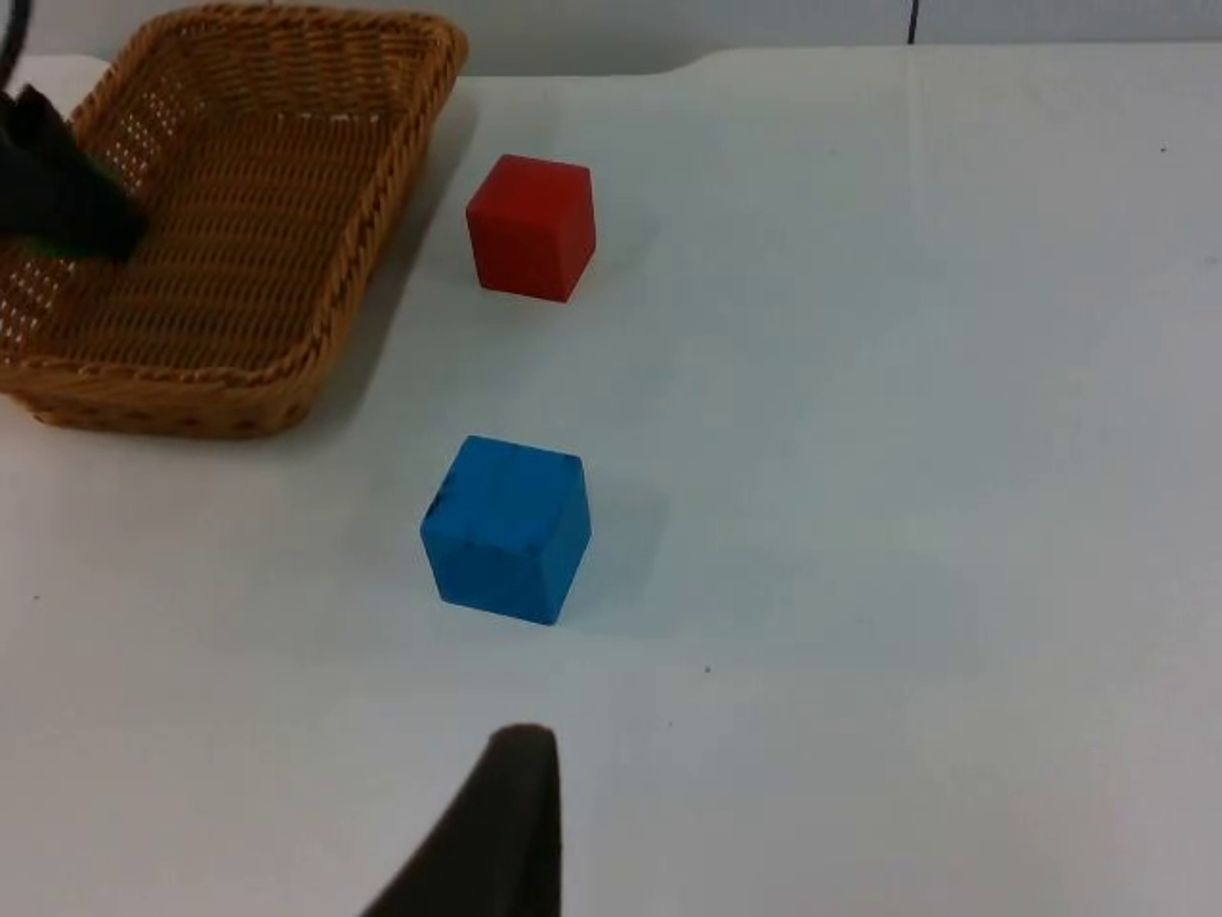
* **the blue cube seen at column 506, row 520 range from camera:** 43.0 cm
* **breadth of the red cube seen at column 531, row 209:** 6.6 cm
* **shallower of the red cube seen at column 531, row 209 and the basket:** the red cube
